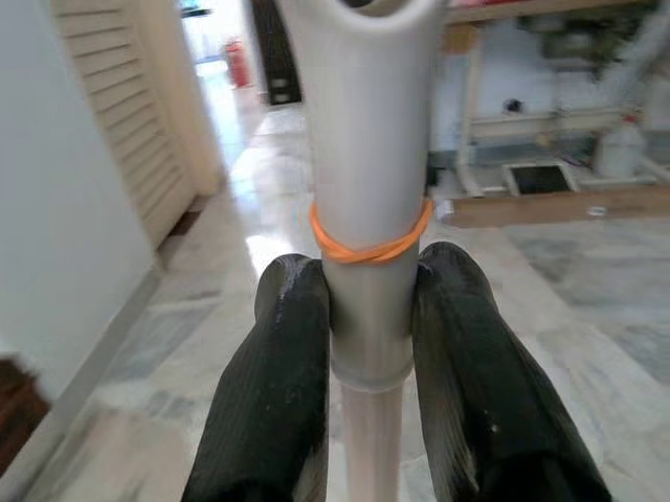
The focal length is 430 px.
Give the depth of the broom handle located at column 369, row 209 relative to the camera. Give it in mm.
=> 72
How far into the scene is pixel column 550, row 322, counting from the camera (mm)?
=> 1064
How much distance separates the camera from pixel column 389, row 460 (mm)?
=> 131
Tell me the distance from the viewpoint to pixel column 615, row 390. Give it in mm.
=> 891
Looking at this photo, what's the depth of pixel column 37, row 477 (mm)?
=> 858
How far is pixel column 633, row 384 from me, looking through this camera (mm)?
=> 897
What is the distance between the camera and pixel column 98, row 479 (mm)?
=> 844
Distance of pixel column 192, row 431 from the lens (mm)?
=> 909
